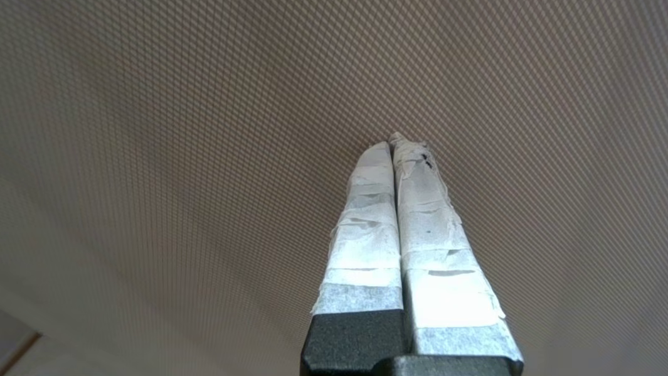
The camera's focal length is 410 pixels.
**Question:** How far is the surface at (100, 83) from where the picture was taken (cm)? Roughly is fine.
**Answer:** Close to 18 cm.

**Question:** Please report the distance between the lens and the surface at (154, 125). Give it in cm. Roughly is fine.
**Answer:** Somewhere near 19 cm.

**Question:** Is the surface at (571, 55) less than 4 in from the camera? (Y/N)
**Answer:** N

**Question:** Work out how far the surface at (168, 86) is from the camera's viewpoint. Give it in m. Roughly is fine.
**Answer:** 0.17 m from the camera.

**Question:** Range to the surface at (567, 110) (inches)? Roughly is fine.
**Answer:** Its depth is about 7 in.

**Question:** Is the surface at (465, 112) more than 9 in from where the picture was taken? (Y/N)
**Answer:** N

